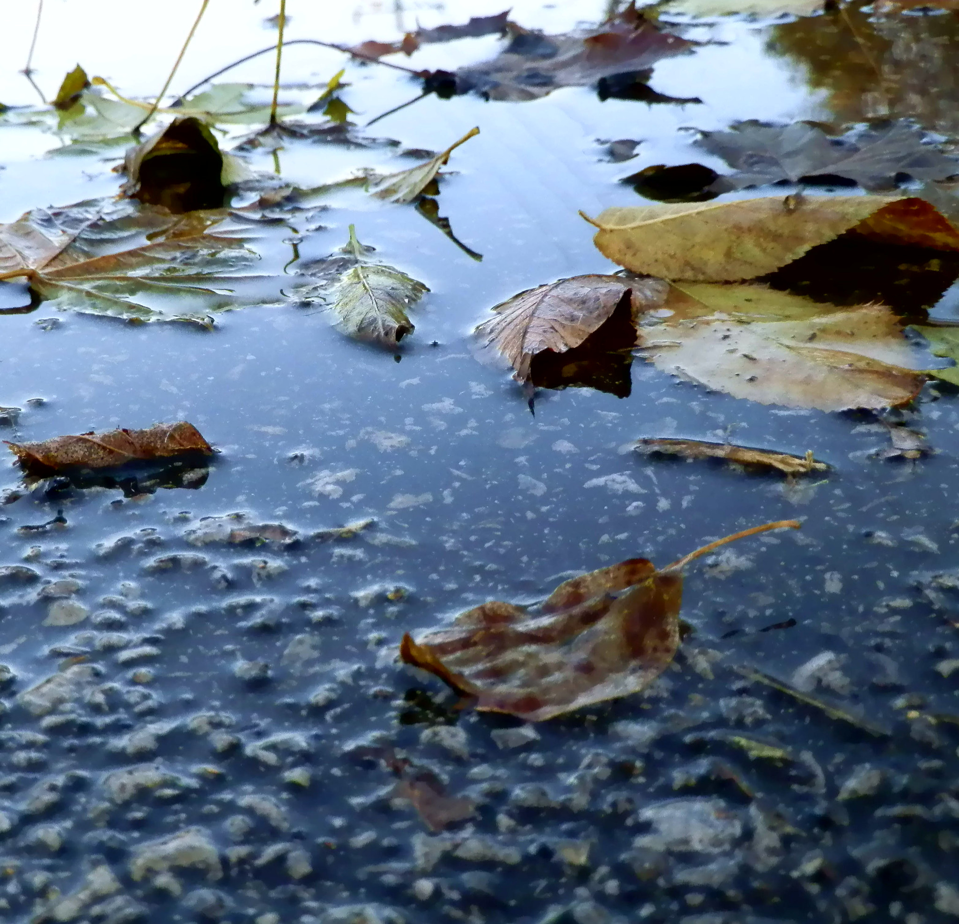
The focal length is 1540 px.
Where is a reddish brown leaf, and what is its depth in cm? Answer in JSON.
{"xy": [567, 641], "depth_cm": 28.8}
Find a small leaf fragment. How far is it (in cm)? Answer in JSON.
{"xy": [110, 447], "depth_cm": 33.4}
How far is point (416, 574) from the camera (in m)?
0.306
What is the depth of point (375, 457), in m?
0.337
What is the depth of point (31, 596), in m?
0.303
